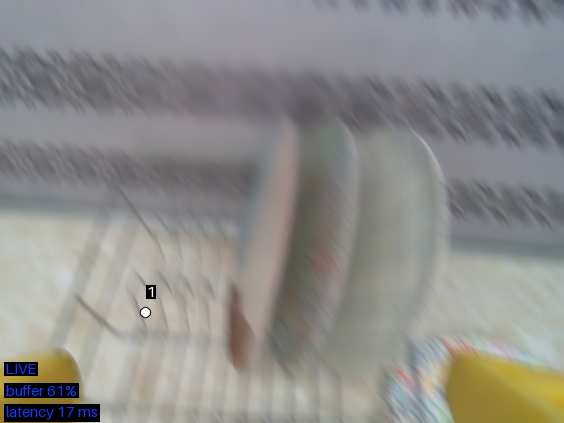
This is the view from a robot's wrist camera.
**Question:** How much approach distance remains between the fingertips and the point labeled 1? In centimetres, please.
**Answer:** 31.4 centimetres

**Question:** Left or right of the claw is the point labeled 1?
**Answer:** Left

